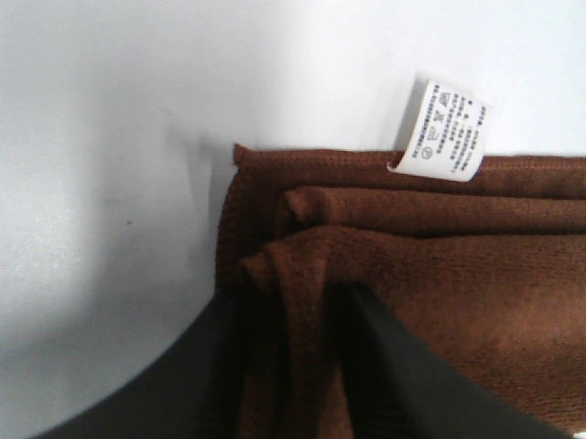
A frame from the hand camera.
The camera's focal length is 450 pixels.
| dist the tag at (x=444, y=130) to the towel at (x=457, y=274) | 0.04 m. |
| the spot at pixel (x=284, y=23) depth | 0.13 m. |
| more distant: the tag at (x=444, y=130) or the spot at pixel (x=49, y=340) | The tag at (x=444, y=130). |
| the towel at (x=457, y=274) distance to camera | 0.13 m. |
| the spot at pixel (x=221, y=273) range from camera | 0.12 m. |
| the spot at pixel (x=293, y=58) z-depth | 0.13 m. |
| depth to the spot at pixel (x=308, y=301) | 0.11 m. |
